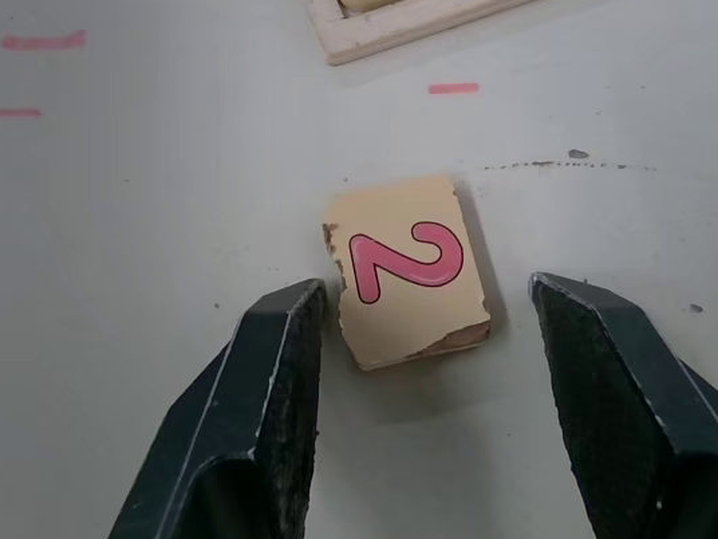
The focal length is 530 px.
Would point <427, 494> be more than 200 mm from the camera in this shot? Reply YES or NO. NO
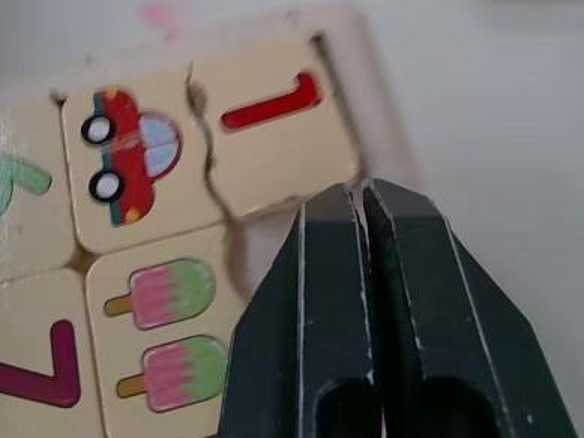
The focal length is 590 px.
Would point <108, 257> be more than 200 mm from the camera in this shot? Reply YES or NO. NO
